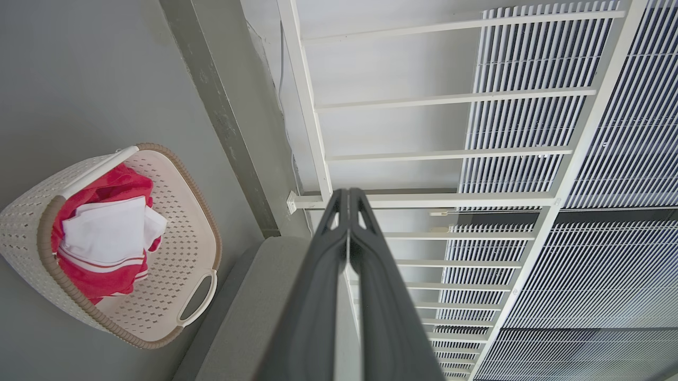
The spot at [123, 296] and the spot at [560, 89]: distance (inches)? 45.8 inches
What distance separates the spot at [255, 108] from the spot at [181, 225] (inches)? 17.6 inches
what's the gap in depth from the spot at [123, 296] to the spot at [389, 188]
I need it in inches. 30.4 inches
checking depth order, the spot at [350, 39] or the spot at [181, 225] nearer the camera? the spot at [181, 225]
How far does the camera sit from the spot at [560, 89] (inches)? 28.7 inches
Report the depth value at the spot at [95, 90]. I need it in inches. 16.6 inches
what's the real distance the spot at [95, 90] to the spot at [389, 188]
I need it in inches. 40.7 inches
